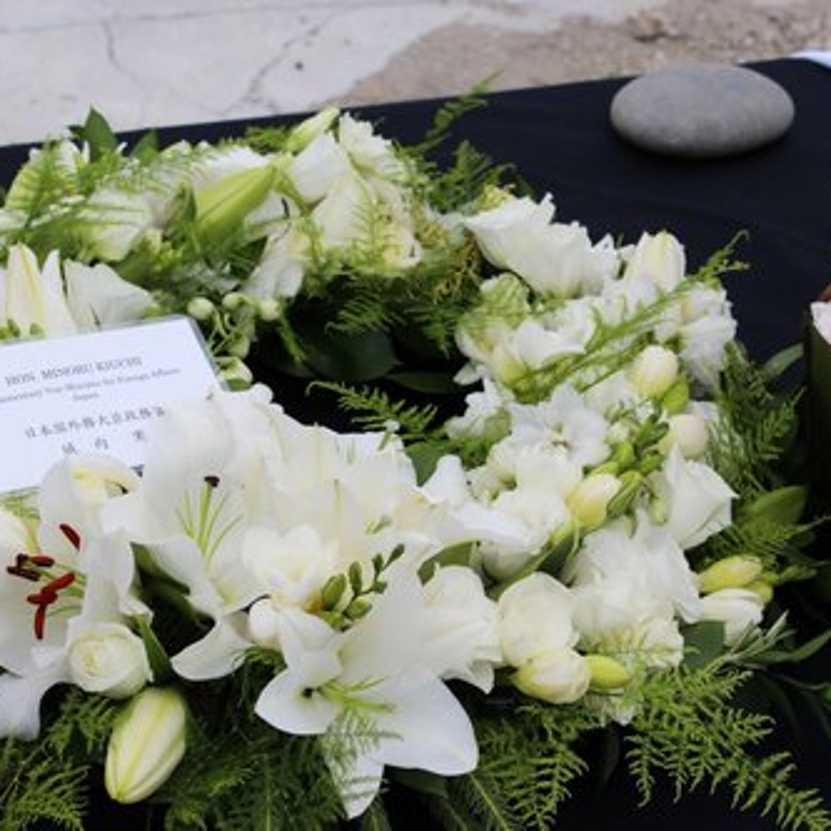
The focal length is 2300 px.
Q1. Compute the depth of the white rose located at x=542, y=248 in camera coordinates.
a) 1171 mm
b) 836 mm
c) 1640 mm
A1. a

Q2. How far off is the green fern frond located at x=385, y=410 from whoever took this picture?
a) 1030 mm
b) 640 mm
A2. a

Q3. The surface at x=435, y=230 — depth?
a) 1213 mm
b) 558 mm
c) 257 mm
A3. a

